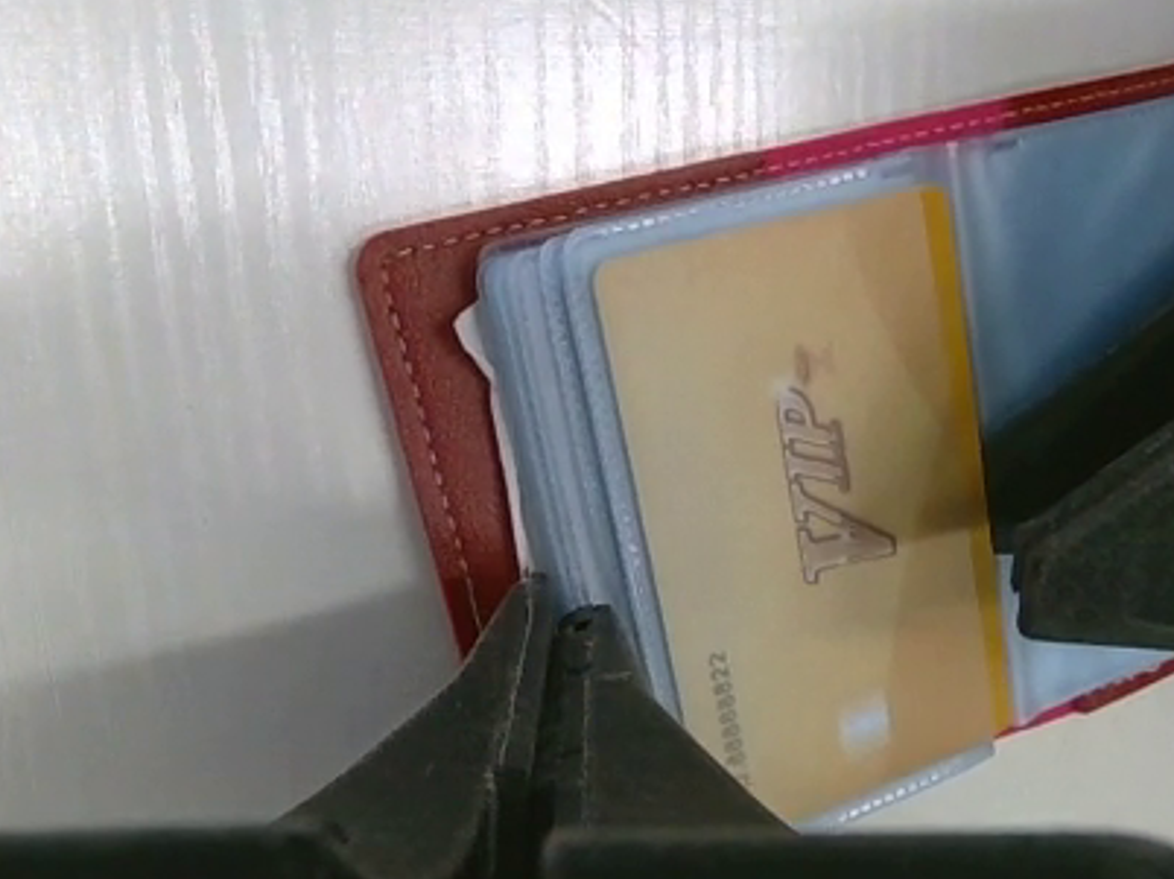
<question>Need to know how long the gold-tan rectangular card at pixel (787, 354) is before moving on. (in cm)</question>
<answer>8.5 cm</answer>
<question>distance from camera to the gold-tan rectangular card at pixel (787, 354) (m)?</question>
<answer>0.155 m</answer>
